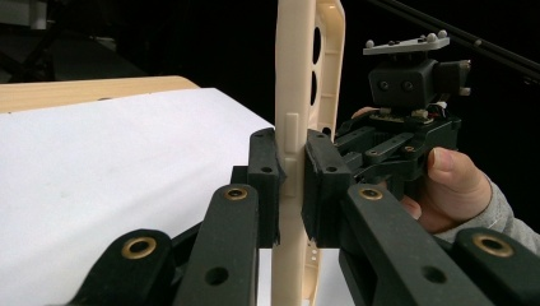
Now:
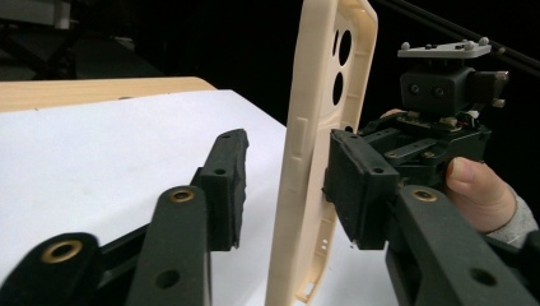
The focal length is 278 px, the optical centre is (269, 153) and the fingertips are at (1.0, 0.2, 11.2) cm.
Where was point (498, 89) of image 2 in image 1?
[463, 78]
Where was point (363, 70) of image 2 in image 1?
[335, 69]
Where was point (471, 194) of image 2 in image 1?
[453, 182]
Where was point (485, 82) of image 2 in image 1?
[451, 72]
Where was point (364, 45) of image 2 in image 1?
[334, 43]
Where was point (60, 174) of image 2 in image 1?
[36, 177]
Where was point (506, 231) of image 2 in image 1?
[485, 216]
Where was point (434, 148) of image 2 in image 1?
[412, 142]
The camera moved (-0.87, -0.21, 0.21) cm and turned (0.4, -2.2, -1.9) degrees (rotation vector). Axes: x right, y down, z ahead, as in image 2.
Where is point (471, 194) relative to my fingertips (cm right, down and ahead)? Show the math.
Same point in image 1: (453, 182)
Lens distortion: small
Corrected for the turn = (453, 182) rotated by (-0.4, 2.2, 1.9) degrees = (468, 191)
Disparity in x = 468 - 471 = -3 px, too small to triangulate
Estimated depth ~ 19.2 cm
Right of the camera ~ 14.2 cm
Down from the camera ~ 2.9 cm
Offset = (right, down, depth) - fingertips = (14.2, 2.9, 19.2) - (1.0, 0.2, 11.2) = (13.2, 2.7, 8.0) cm
Would closing now pinch that exact spot? no
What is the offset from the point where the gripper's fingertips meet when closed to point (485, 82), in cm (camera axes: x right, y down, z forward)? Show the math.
Same point in image 1: (451, 72)
Lens distortion: small
Corrected for the turn = (451, 72) rotated by (-0.4, 2.2, 1.9) degrees = (469, 78)
Disparity in x = 469 - 485 = -16 px
Pixels from centre = 469 - 269 = 200 px
Depth = (focal length * move right - pixels from centre * move ahead) / disparity = (278 * (-0.87) - 200 * 0.21) / (-16) = (-241.86 - 42) / (-16) = -283.86 / (-16) = 17.7 cm
Right of the camera ~ 13.9 cm
Down from the camera ~ -4.6 cm
Offset = (right, down, depth) - fingertips = (13.9, -4.6, 17.7) - (1.0, 0.2, 11.2) = (12.9, -4.8, 6.5) cm
Would closing now pinch that exact spot? no
